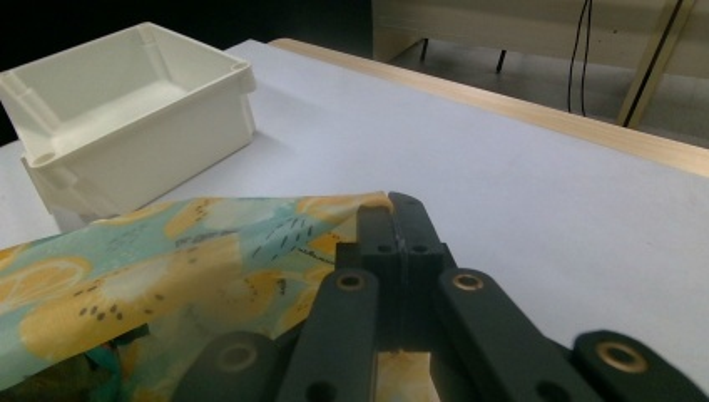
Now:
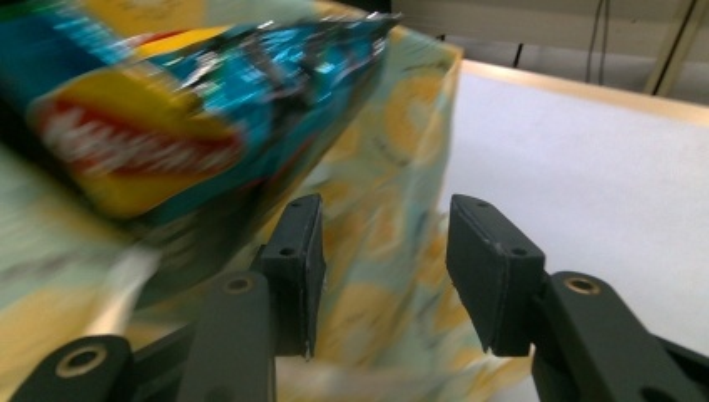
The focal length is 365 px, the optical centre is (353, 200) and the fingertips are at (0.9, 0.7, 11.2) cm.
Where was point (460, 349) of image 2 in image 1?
out of view
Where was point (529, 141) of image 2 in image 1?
[502, 184]
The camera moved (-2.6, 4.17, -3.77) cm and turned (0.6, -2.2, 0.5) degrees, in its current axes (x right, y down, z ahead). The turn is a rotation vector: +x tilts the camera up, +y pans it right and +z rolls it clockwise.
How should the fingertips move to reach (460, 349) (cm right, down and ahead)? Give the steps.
In image 1: out of view, so can't triangulate
Depth by eye ≈ 18.6 cm
Right of the camera = (x - centre x) * depth / focal length = (460 - 353) * 18.6 / 365 = 5.5 cm
Down from the camera = (y - centre y) * depth / focal length = (349 - 200) * 18.6 / 365 = 7.6 cm
Offset = (right, down, depth) - fingertips = (5.5, 7.6, 18.6) - (0.9, 0.7, 11.2) = (4.6, 6.9, 7.4) cm
Would the fingertips close on that exact spot? no
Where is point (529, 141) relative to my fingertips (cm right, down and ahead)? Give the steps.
In image 1: (502, 184)
Lens distortion: small
With the camera's turn undone = (502, 184) rotated by (-0.6, 2.2, -0.5) degrees = (518, 186)
Shift in y = 186 - 141 = 45 px
Pixels from centre = 186 - 200 = -14 px
Depth = (focal length * move down - pixels from centre * move ahead) / shift = (365 * 4.17 - (-14) * (-3.77)) / 45 = (1522.05 - 52.78) / 45 = 1469.27 / 45 = 32.7 cm
Right of the camera = (x - centre x) * depth / focal length = (529 - 353) * 32.7 / 365 = 15.8 cm
Down from the camera = (y - centre y) * depth / focal length = (141 - 200) * 32.7 / 365 = -5.3 cm
Offset = (right, down, depth) - fingertips = (15.8, -5.3, 32.7) - (0.9, 0.7, 11.2) = (14.9, -6.0, 21.5) cm
Would the fingertips close on that exact spot? no
